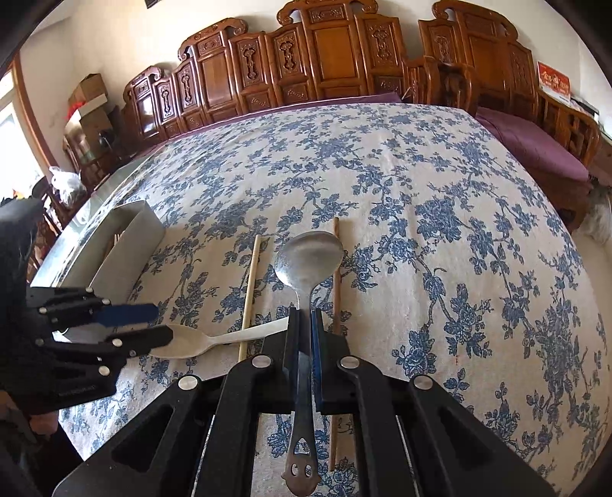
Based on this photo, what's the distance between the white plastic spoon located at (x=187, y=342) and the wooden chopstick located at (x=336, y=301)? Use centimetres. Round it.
12

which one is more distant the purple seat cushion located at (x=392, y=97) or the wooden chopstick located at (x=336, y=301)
purple seat cushion

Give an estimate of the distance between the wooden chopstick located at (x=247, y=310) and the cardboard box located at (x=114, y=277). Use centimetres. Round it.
17

